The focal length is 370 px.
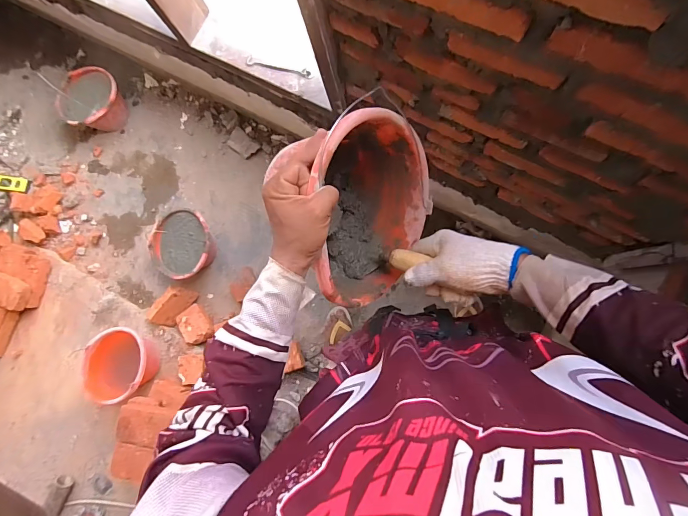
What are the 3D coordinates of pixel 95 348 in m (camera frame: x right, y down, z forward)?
(-0.907, 0.330, 1.333)

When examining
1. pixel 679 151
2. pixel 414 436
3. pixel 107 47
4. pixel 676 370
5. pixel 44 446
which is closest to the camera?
pixel 414 436

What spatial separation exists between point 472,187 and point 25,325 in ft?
6.067

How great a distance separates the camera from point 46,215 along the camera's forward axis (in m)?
1.619

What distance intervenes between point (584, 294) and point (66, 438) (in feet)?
6.114

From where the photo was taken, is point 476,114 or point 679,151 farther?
point 476,114

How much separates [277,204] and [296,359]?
1.076 metres

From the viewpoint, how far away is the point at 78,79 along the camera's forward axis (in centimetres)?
151.7

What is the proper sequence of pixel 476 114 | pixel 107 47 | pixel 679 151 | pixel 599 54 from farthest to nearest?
pixel 107 47 → pixel 476 114 → pixel 679 151 → pixel 599 54

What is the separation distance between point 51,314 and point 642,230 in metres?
2.041

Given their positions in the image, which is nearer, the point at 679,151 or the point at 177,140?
the point at 679,151

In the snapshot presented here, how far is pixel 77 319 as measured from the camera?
1.521m

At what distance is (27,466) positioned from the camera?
145.4cm

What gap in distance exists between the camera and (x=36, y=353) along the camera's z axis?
1552mm

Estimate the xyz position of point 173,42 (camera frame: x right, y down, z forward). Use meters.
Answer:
(-0.554, -0.701, 1.187)

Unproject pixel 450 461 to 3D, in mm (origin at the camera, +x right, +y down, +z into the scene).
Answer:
(58, 110, 198)

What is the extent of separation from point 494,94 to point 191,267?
3.892ft

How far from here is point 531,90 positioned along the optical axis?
0.585 meters

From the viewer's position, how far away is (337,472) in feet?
0.709

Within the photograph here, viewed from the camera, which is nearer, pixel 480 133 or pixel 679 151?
pixel 679 151

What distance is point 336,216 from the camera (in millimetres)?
521

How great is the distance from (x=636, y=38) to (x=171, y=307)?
1517 millimetres

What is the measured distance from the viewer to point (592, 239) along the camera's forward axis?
99.5 centimetres
